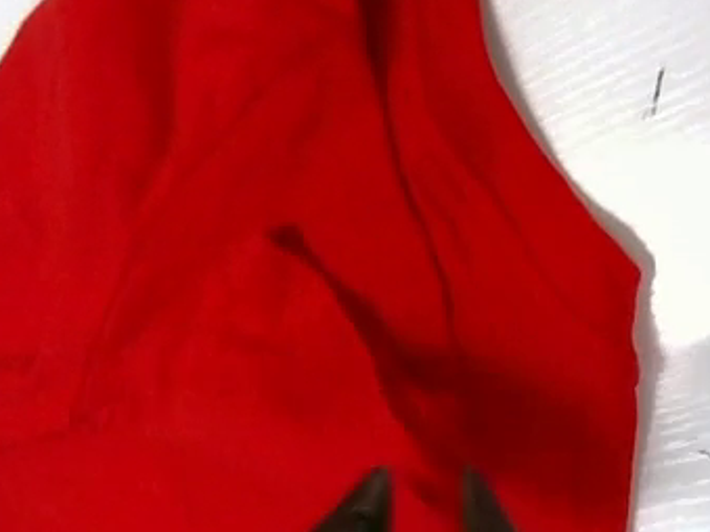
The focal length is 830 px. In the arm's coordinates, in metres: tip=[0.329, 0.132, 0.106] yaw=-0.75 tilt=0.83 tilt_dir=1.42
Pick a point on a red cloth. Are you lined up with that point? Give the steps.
Red cloth: at (243, 248)
Where the gripper would land, going straight down: (610, 393)
Offset right in the picture ≈ -0.125 m
Offset up in the picture ≈ 0.036 m
Picture right, in the arm's axes = (cos(yaw), sin(yaw)) = (cos(-0.75), sin(-0.75)) = (0.732, -0.682)
Picture up, in the arm's axes = (-sin(yaw), cos(yaw)) = (0.682, 0.732)
Move = offset right * picture right + offset up * picture up = -0.125 * (0.732, -0.682) + 0.036 * (0.682, 0.732) = (-0.067, 0.112) m
New position = tip + move = (0.329, 0.132) + (-0.067, 0.112) = (0.262, 0.244) m
Length of the move = sqrt((-0.067)^2 + 0.112^2) = 0.131 m
Lined up (within 0.02 m)? 0.131 >= 0.02, so no
